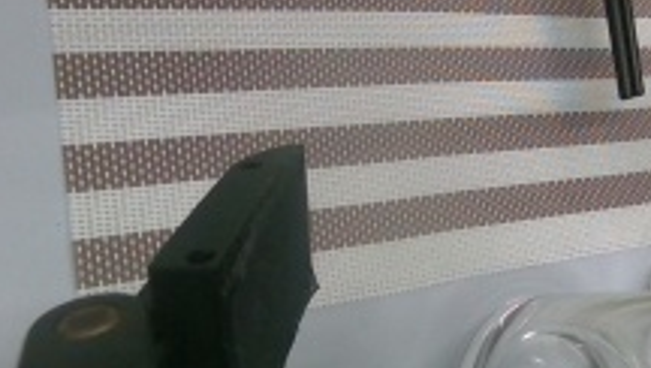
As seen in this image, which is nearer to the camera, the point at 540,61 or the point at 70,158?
the point at 70,158

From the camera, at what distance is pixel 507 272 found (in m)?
0.20

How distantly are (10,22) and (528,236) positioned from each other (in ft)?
0.50

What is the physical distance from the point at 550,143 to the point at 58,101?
14.3 cm

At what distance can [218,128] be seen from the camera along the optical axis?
176 mm

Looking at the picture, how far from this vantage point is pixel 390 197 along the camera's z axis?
188 mm

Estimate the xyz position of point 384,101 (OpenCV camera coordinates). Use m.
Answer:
(0.018, -0.024, 0.191)

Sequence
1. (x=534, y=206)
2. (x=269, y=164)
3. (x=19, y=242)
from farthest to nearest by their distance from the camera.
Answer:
1. (x=534, y=206)
2. (x=19, y=242)
3. (x=269, y=164)

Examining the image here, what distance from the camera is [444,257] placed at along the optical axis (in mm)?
191

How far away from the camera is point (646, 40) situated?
225mm

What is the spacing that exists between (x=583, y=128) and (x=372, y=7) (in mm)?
83

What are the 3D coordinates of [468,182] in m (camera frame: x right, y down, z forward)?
(0.044, 0.000, 0.196)

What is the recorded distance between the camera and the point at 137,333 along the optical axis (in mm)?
69

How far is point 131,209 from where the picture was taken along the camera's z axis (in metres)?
0.17

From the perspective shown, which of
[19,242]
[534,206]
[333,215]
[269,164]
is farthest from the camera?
[534,206]

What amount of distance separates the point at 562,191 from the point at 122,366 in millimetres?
171

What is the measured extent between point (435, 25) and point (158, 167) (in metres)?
0.09

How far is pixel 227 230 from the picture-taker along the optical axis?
0.257ft

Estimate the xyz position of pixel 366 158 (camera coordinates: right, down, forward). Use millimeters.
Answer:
(12, -7, 187)

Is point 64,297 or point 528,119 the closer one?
point 64,297

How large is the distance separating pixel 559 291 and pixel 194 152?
119 millimetres

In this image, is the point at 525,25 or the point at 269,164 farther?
the point at 525,25

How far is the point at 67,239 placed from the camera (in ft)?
0.54
